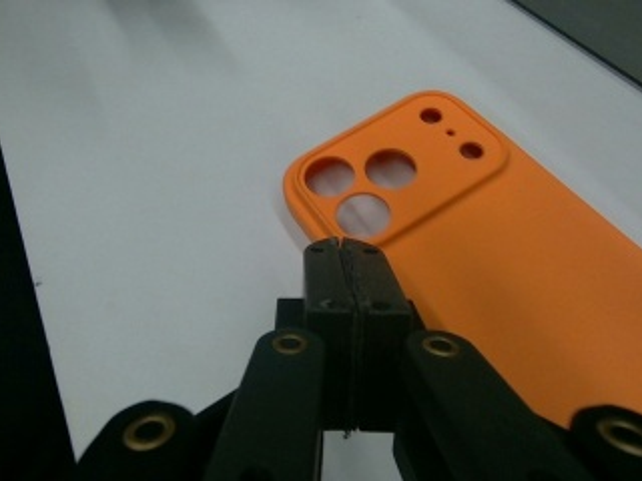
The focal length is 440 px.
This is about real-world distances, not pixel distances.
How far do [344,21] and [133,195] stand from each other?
0.415ft

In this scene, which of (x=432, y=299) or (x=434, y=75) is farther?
(x=434, y=75)

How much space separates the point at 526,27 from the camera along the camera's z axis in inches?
7.54

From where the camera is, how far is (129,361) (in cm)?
13.4

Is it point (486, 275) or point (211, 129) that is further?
point (211, 129)

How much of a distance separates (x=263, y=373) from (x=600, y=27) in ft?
0.679

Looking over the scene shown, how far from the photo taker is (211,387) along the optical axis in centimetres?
12.9

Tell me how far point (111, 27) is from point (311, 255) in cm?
20.3

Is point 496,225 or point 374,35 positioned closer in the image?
point 496,225

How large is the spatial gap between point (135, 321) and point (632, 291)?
0.482 ft

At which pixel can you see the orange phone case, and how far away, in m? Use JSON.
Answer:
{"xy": [512, 271], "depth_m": 0.127}

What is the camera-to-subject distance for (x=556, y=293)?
0.123 meters

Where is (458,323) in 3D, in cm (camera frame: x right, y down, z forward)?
(3.7, 2.3, 12.1)

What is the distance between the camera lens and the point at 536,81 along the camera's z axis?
0.578 ft

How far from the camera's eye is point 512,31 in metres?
0.191

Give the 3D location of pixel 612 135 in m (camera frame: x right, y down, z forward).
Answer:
(0.104, -0.038, 0.161)

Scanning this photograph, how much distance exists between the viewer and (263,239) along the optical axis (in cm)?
15.2

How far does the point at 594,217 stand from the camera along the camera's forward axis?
5.22 inches
